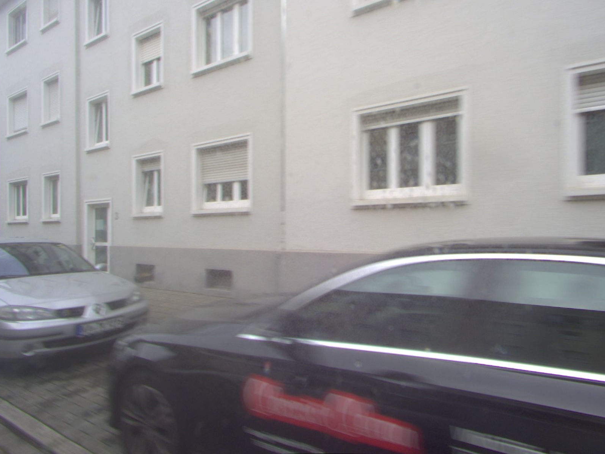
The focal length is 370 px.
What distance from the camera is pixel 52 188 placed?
13.3 meters

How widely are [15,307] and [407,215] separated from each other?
493 centimetres

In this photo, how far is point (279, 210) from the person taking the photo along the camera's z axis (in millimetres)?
7301

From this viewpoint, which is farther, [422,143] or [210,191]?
[210,191]

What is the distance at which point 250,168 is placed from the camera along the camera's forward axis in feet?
25.5

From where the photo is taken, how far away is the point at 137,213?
390 inches

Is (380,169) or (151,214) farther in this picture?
(380,169)

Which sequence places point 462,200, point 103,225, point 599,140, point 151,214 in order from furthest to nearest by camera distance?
point 599,140 → point 103,225 → point 151,214 → point 462,200

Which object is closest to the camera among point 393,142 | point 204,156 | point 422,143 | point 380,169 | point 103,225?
point 422,143

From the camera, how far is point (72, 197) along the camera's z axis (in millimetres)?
12070

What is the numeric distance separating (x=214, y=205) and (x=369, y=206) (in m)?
4.13

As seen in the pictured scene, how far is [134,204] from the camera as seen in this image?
10114 mm

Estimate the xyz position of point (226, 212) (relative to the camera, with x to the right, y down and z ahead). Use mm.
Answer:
(-1620, -297, 8057)

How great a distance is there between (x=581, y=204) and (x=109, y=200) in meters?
11.3

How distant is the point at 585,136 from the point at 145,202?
9674 mm

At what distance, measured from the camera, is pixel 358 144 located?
242 inches

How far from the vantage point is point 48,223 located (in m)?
13.0

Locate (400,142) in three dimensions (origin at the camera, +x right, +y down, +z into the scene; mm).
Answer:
(1579, -1304, 5912)

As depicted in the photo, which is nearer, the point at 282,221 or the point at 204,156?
the point at 282,221

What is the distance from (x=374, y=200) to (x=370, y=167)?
56cm

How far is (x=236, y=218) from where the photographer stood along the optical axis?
796cm

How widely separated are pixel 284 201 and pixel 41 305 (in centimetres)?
408

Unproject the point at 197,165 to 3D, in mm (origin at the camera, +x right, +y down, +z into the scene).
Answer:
(-2433, -1365, 8787)
